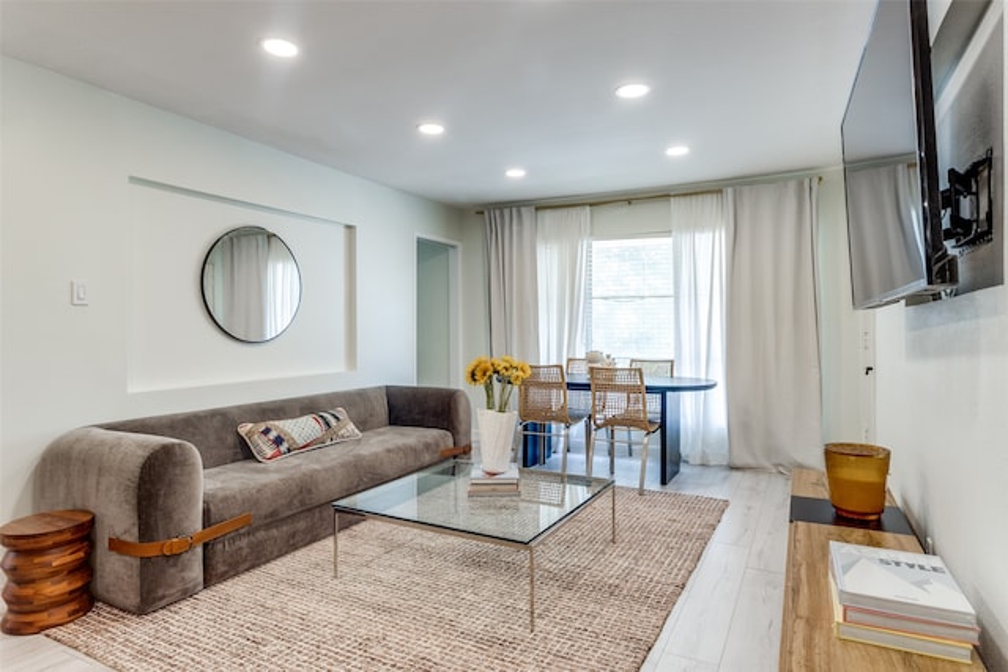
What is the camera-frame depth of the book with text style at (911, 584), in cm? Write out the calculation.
Edge pixels: (830, 569), (964, 594)
True span across the line of sight ≈ 27.5 cm
Apparent span = √((964 − 830)² + (594 − 569)²) = 136 px
Focal length ≈ 570 px
Distance from the camera = focal length × true span ÷ apparent span = 570 × 27.5 ÷ 136 = 115.3 cm
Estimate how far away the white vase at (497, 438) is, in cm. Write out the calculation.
Edge pixels: (496, 410), (490, 474)
True span across the line of sight ≈ 33.3 cm
Apparent span = √((496 − 490)² + (474 − 410)²) = 64 px
Distance from the camera = focal length × true span ÷ apparent span = 570 × 33.3 ÷ 64 = 296.6 cm
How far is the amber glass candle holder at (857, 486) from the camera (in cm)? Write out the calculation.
Edge pixels: (857, 442), (857, 520)
True span across the line of sight ≈ 24.1 cm
Apparent span = 520 − 442 = 78 px
Distance from the camera = focal length × true span ÷ apparent span = 570 × 24.1 ÷ 78 = 176.1 cm
